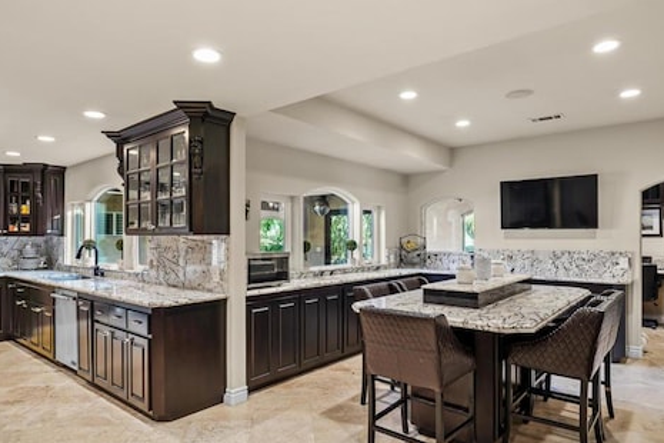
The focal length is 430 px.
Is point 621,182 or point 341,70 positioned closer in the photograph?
point 341,70

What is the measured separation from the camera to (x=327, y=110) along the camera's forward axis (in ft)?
13.7

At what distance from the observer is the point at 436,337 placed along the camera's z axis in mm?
2357

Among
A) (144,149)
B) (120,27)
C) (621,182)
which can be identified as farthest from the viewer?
(621,182)

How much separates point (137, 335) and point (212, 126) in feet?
5.78

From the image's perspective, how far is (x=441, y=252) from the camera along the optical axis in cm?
659

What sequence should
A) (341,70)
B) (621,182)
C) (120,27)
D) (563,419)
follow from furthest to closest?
(621,182) → (563,419) → (341,70) → (120,27)

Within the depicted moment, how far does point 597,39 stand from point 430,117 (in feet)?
6.50

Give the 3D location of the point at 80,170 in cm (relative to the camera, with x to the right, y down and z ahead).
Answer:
(-357, -71, 615)

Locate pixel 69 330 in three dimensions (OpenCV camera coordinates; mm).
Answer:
(-2658, 1107, 4332)

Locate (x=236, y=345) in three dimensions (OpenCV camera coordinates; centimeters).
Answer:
(-81, 104, 362)

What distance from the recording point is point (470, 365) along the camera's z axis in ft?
8.71

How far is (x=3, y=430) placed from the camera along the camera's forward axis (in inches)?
122

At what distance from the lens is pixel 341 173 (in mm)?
5705

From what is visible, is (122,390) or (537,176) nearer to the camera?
(122,390)

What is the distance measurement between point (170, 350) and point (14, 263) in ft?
16.1

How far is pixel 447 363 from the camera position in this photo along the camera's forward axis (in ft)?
8.00

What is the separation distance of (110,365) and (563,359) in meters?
3.51

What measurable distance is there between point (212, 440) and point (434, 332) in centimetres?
175

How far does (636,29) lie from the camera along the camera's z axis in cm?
275

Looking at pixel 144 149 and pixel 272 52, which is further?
pixel 144 149

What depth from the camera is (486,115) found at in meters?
4.64

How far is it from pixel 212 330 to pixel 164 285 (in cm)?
105
